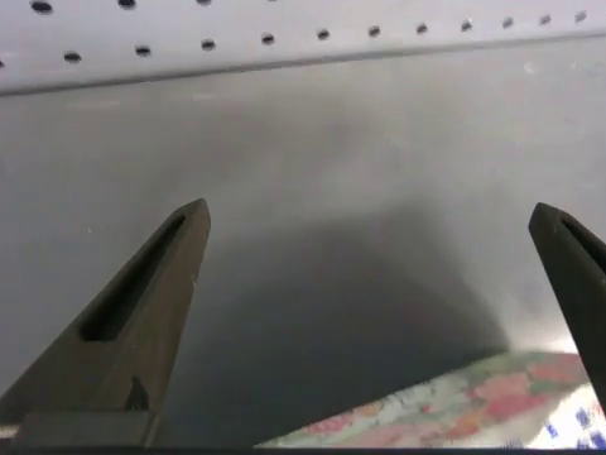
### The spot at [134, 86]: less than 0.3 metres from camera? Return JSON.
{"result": true}

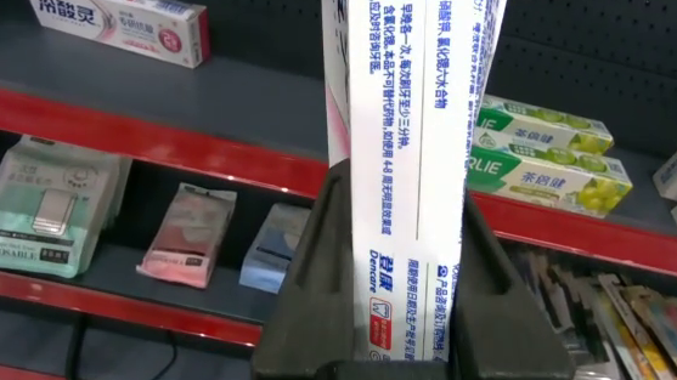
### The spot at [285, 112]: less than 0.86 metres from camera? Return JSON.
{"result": true}

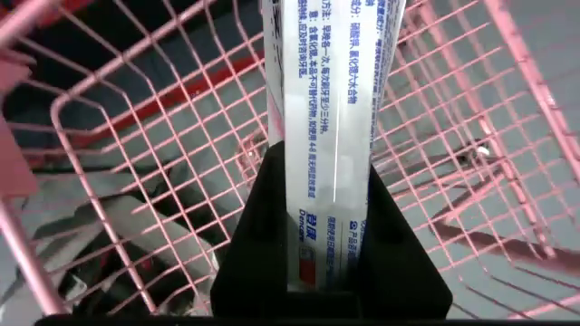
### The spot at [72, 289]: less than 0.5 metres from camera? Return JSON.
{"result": false}

